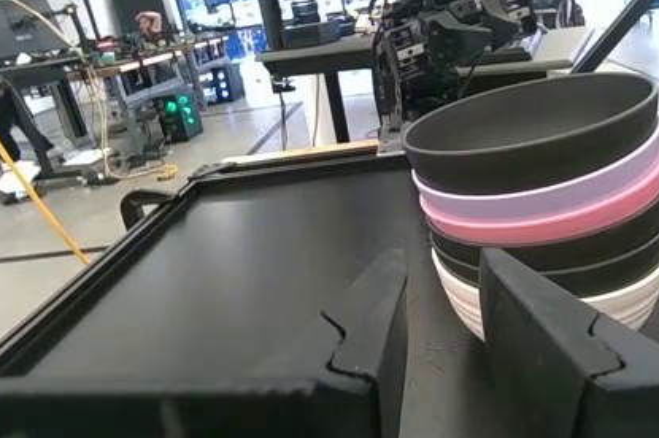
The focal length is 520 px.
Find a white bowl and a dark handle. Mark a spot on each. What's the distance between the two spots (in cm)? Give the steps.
White bowl: pixel (628, 305), depth ≈ 28.2 cm
Dark handle: pixel (142, 197), depth ≈ 70.4 cm
Gap across the image ≈ 48.1 cm
Depth gap = 70.4 − 28.2 = 42.2 cm
Straight-line distance = √(gap across the image² + depth gap²) = √(48.1² + 42.2²) = 64.0 cm
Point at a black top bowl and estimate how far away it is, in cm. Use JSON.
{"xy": [575, 111], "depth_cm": 35.5}
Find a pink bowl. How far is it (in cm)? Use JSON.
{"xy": [604, 213], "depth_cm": 26.0}
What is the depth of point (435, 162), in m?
0.275
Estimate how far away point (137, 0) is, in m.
4.949
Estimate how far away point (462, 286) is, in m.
0.312
